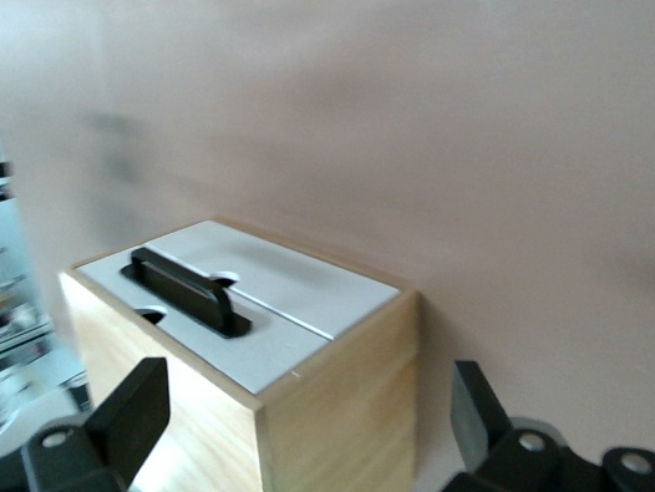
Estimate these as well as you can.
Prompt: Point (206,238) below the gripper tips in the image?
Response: No.

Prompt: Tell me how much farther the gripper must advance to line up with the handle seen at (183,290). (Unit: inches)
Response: 11.0 in more.

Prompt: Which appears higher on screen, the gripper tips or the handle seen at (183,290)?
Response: The handle seen at (183,290) is higher in the shot.

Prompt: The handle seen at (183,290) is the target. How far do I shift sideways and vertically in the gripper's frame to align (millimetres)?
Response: It's 138 mm left and 61 mm down in the gripper's frame.

